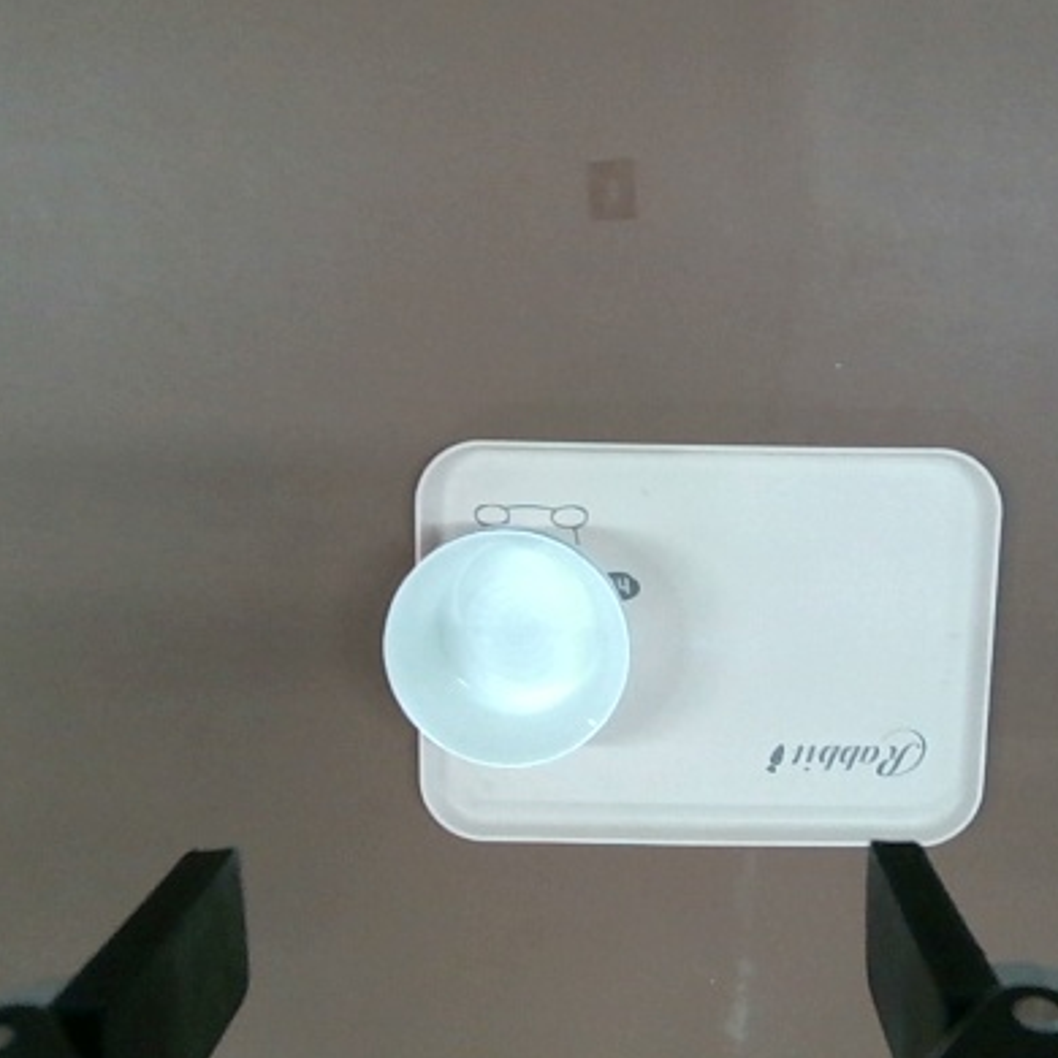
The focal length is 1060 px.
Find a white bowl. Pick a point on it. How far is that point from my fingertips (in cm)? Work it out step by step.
Where the fingertips would meet: pixel (561, 865), depth ≈ 16.4 cm
White bowl: pixel (505, 638), depth ≈ 55.2 cm
Ahead = object depth - fingertip depth = 55.2 - 16.4 = 38.8 cm
Right of the fingertips ≈ -5.3 cm
Down from the fingertips ≈ 2.8 cm
Total distance = sqrt(ahead^2 + right^2 + down^2) = sqrt(38.8^2 + (-5.3)^2 + 2.8^2) = 39.3 cm
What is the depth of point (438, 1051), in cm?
60.1
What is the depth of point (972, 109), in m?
0.529
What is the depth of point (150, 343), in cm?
54.7
